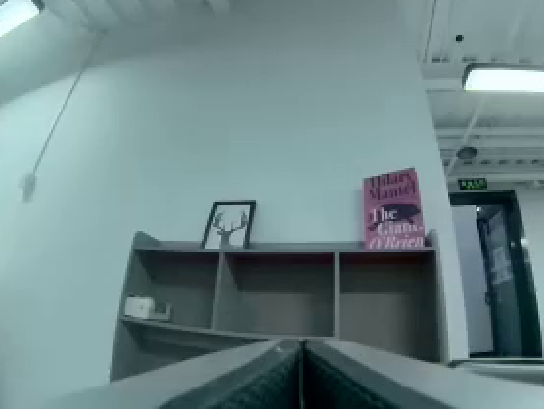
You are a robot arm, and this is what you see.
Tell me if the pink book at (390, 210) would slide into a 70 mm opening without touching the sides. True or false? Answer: false
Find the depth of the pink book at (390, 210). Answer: 31.3 in, roughly.
